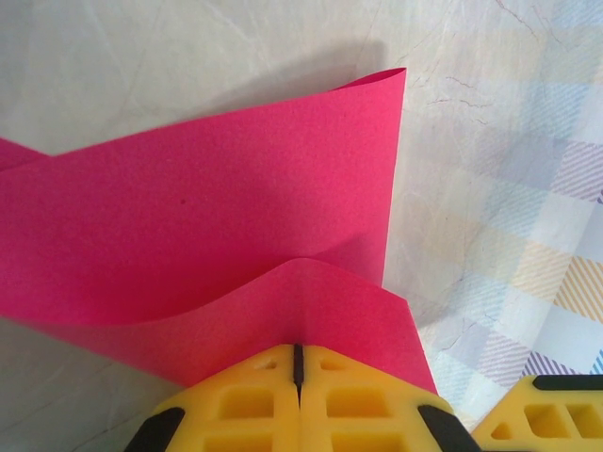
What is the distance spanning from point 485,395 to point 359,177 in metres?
0.393

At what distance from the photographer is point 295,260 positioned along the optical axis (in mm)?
81

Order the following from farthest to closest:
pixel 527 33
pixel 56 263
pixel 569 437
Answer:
1. pixel 527 33
2. pixel 569 437
3. pixel 56 263

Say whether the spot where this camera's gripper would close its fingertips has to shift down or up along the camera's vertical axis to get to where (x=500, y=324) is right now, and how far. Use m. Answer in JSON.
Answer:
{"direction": "down", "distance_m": 0.046}

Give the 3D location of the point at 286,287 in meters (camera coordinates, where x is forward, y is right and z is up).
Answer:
(0.082, -0.002, -0.013)

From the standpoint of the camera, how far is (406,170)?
110mm

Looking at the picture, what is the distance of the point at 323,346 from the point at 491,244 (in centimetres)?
15.4

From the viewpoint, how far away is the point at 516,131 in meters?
0.171

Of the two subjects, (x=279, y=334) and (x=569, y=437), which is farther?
(x=569, y=437)

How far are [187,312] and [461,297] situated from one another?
16.9cm

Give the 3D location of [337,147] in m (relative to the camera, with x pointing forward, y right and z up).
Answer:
(0.077, 0.009, 0.017)

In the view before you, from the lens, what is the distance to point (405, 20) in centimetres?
8.6

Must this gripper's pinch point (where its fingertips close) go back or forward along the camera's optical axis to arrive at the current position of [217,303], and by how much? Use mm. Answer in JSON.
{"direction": "back", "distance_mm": 22}

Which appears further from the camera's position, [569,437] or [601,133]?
[601,133]

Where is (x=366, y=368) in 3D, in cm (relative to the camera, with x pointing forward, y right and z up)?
(7.6, 1.4, -2.9)

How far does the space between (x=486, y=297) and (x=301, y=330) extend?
194mm

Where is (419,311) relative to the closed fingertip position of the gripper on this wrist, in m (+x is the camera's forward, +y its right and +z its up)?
(0.065, 0.052, -0.001)

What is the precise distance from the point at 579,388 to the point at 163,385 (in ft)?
0.425

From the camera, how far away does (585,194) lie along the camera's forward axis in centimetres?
41.1

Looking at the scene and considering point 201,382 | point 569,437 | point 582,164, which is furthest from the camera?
point 582,164

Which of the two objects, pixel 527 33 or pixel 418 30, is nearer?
pixel 418 30

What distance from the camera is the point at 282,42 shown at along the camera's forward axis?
65mm

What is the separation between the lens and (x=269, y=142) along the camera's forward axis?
6.6 cm

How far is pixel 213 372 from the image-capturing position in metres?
0.075

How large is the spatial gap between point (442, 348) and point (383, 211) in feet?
0.453

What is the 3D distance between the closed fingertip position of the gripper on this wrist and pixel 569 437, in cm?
8.5

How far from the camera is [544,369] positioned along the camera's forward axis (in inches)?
23.97
